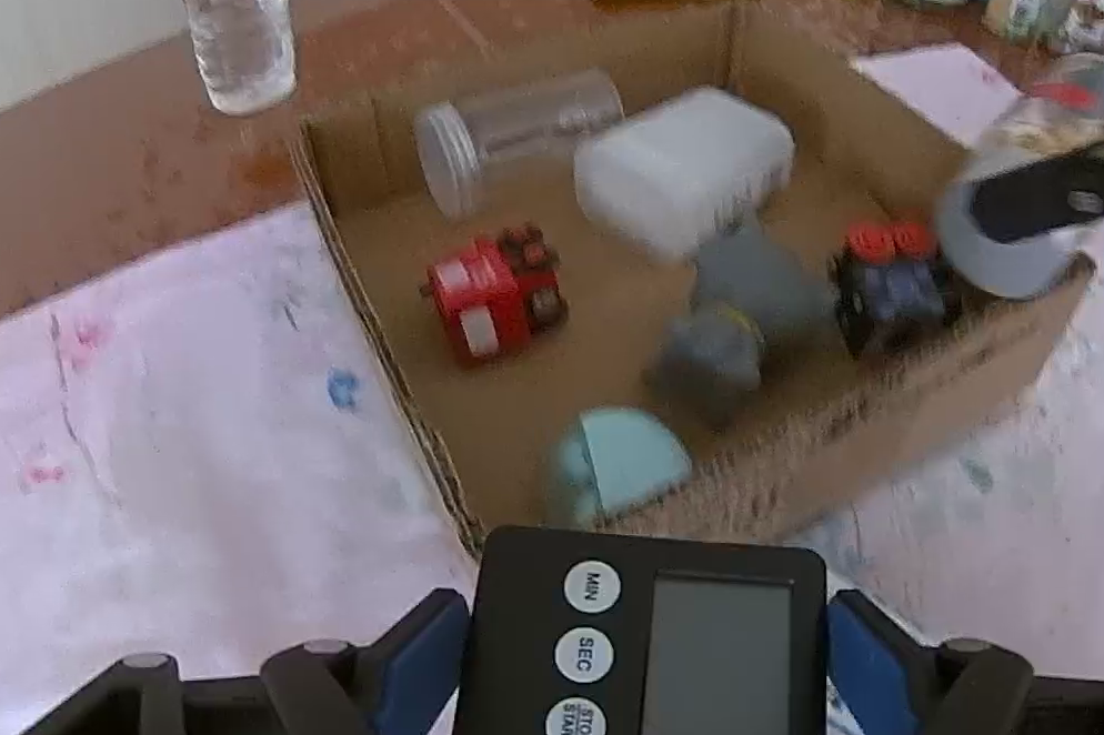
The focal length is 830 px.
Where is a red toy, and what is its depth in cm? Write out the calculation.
Location: (495, 305)
Opposite edges: (441, 324), (558, 266)
Size in pixels = sqrt((558 - 441)^2 + (324 - 266)^2) = 131 px
Real size: about 4.9 cm
Distance = focal length * real size / size in pixels = 830 * 4.9 / 131 = 31.0 cm
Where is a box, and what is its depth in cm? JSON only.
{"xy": [893, 464], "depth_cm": 29.8}
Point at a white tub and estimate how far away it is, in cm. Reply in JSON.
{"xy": [684, 178], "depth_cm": 33.3}
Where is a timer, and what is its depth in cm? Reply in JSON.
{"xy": [640, 677], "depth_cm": 14.0}
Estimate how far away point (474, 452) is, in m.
0.291
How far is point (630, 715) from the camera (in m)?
0.136
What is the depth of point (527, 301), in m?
0.305
